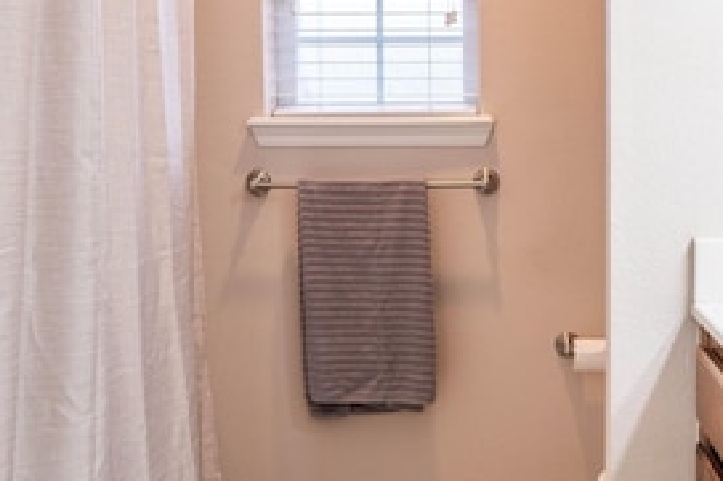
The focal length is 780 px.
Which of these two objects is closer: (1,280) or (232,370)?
(1,280)

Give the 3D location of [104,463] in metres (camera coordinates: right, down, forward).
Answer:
(-0.43, 0.38, 1.52)

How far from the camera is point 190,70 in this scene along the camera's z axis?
188 centimetres

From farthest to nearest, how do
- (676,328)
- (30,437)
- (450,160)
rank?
(450,160), (30,437), (676,328)

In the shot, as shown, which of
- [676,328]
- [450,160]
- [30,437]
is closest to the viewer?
[676,328]

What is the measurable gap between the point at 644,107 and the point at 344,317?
1.06 m

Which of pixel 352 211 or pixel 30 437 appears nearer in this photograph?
pixel 30 437

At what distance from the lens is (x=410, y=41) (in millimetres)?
2011

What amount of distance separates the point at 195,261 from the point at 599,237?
989 millimetres

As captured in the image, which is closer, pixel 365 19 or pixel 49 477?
pixel 49 477

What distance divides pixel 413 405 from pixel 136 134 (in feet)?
3.04

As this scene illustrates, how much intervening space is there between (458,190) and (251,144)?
54 centimetres

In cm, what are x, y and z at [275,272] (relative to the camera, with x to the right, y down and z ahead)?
(-20, 8, 210)

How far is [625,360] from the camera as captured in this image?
3.88 ft

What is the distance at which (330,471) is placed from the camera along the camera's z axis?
2.13 meters

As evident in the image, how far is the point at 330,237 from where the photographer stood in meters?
1.99

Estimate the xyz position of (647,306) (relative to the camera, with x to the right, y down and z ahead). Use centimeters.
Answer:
(44, 10, 116)

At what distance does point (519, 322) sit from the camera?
1.99 m

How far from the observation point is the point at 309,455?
7.02 feet

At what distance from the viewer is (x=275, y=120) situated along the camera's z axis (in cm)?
200

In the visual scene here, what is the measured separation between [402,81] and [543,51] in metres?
0.38

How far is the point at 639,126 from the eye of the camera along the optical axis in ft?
3.71

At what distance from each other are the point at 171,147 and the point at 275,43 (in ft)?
1.58
